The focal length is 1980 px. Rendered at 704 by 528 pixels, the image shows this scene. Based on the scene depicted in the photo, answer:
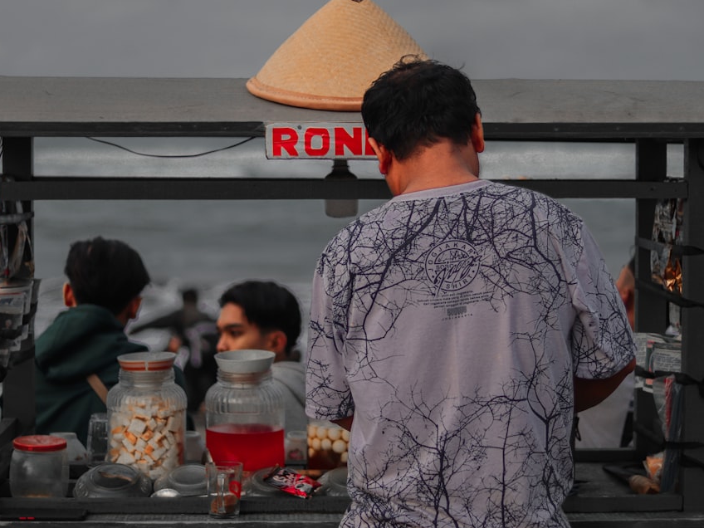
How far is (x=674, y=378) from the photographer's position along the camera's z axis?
5408 mm

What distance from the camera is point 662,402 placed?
5.70 meters

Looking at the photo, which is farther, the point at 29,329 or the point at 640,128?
the point at 29,329

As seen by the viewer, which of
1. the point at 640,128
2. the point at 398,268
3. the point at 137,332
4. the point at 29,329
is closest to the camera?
the point at 398,268

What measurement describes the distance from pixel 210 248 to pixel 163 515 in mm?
31183

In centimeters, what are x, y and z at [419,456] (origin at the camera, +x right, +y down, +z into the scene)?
(11, 31, 324)

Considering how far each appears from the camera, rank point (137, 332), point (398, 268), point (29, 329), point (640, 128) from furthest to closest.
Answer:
point (137, 332) → point (29, 329) → point (640, 128) → point (398, 268)

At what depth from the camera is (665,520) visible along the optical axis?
16.8ft

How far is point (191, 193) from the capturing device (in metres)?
5.12

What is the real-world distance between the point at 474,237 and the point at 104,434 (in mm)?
3301

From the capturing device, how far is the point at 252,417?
5739 millimetres

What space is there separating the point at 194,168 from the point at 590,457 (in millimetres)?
31105

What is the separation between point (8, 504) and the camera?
17.0 feet

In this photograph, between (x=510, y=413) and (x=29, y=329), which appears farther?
(x=29, y=329)

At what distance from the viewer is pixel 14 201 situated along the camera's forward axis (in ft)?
18.6

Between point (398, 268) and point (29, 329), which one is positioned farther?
point (29, 329)

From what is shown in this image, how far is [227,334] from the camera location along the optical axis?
28.7 feet

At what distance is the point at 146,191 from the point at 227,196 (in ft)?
0.71

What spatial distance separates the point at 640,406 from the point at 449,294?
365 cm

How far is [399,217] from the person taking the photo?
10.6 feet

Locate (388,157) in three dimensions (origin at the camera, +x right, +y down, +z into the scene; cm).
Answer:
(6, -18, 337)

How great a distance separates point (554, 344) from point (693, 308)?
202 cm

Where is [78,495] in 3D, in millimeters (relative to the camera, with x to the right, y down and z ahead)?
(-737, 623, 5334)
